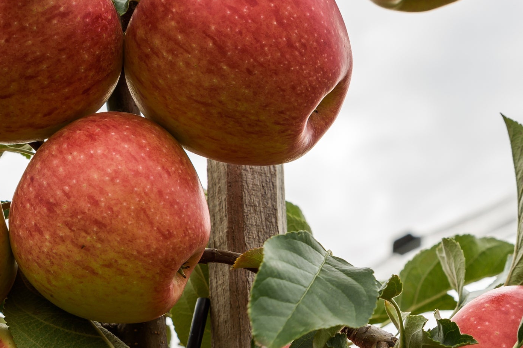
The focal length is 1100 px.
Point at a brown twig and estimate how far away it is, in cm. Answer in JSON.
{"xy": [371, 339], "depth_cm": 45.7}
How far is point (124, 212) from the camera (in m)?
0.43
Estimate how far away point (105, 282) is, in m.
0.43
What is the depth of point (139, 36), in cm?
44.8
